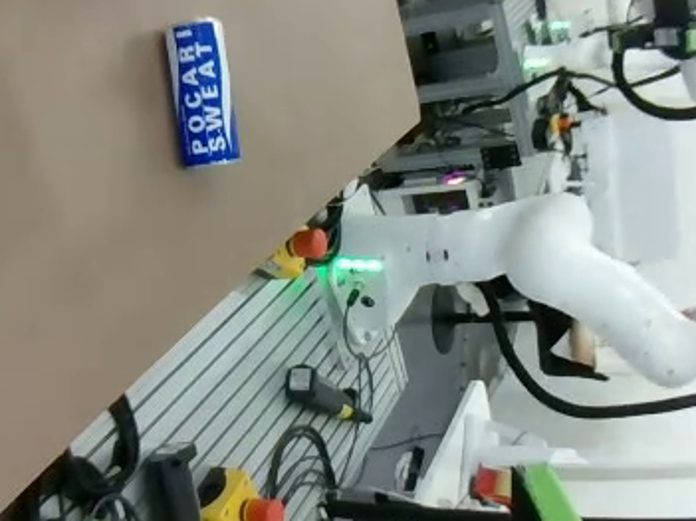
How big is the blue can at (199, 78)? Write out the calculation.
Actual size ≈ 13.3 cm
Opposite edges: (192, 21), (212, 165)
Size in pixels = sqrt((212 - 192)^2 + (165 - 21)^2) = 145 px
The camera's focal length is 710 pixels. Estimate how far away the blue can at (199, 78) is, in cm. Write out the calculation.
Depth = focal length * actual size / size in pixels = 710 * 13.3 / 145 = 65.1 cm
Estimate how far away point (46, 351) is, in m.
0.51
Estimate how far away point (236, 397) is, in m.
0.94
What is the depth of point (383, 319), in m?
1.20
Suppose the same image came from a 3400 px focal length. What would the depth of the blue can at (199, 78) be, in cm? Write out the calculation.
Depth = focal length * actual size / size in pixels = 3400 * 13.3 / 145 = 311.9 cm
